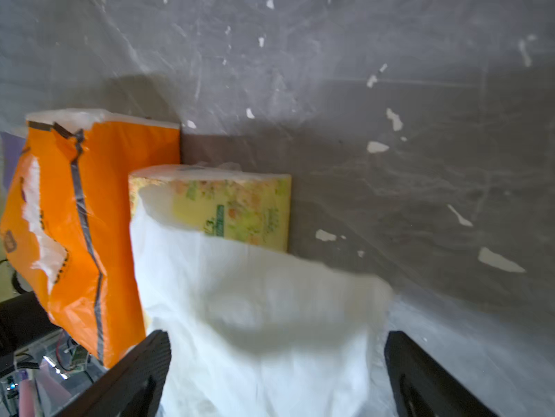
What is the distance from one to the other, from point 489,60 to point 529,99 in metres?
0.021

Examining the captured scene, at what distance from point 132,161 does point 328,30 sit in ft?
0.451

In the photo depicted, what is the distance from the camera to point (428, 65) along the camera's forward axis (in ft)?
0.347

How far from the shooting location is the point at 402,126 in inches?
4.51

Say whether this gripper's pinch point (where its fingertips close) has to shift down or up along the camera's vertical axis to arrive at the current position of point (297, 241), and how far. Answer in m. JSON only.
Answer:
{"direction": "up", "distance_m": 0.031}

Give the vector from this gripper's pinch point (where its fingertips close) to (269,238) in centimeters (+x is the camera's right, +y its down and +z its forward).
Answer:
(-0.4, -3.5, 4.1)

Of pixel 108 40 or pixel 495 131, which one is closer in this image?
pixel 495 131

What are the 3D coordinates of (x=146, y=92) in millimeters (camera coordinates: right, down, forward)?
(-111, -91, 196)

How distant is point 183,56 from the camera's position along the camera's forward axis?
0.558 feet

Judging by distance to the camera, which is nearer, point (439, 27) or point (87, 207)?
point (439, 27)

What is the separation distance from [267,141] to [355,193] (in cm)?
6.2

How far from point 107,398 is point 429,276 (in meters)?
0.138

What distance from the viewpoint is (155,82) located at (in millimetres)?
188

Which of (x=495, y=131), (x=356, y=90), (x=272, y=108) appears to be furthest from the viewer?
(x=272, y=108)

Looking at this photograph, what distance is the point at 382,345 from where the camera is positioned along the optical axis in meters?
0.138

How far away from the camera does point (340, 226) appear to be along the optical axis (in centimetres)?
13.7

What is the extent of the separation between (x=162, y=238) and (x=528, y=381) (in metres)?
0.177

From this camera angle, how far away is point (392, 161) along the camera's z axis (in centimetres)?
11.9

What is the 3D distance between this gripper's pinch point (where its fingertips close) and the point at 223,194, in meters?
0.066

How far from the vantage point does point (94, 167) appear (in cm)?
13.6

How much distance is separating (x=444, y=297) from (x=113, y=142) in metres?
0.204

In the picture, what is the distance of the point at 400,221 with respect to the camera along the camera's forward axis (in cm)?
12.2

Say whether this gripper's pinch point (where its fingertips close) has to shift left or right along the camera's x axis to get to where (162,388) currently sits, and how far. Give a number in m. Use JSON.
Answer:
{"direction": "left", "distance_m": 0.045}

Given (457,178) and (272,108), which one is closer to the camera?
(457,178)

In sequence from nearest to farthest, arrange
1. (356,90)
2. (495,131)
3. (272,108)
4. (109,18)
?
(495,131) → (356,90) → (272,108) → (109,18)

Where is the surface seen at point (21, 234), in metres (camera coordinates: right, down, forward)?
(-0.180, 0.017, 0.161)

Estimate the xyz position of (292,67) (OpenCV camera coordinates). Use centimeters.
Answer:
(0.8, -7.5, 13.4)
